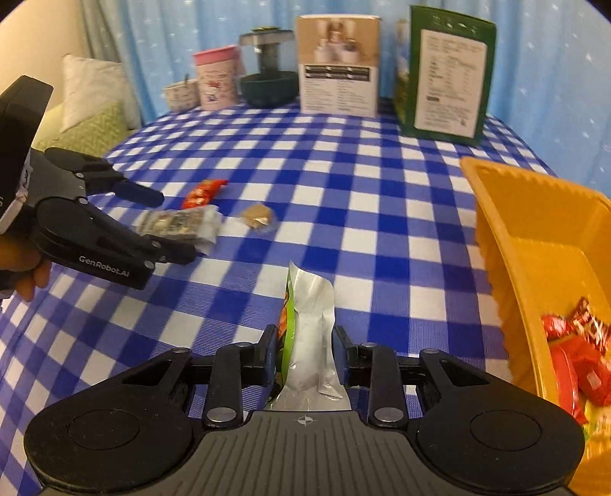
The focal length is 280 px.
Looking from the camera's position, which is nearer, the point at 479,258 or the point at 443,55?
the point at 479,258

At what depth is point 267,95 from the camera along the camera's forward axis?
474 mm

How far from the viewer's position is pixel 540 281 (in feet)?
0.622

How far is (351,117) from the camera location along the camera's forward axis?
0.431 meters

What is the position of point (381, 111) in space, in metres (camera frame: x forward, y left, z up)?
(0.454, -0.139, 0.276)

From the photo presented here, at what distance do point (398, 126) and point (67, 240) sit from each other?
452 millimetres

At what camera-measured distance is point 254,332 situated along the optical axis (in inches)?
7.22

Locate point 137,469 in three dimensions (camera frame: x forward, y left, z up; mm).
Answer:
(35, 30, -38)

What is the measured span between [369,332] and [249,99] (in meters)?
0.509

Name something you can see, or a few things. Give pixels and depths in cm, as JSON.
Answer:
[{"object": "dark jar", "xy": [269, 69], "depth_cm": 46.2}, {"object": "orange basket", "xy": [535, 214], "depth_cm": 20.6}, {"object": "pink tub", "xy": [218, 76], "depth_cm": 47.7}, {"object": "beige box", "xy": [338, 65], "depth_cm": 38.2}, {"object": "small cup", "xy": [180, 95], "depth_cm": 51.8}, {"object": "green carton", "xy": [447, 73], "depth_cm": 28.6}]

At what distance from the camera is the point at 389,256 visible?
22.1cm

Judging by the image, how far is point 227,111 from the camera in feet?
1.643

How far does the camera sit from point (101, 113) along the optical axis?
0.823 m

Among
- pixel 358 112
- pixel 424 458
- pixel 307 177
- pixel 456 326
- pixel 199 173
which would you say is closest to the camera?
pixel 424 458

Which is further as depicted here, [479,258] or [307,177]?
[307,177]

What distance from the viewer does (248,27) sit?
62.3 centimetres

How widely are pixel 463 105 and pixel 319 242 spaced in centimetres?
30.6

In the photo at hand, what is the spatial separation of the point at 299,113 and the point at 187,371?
19.09 inches
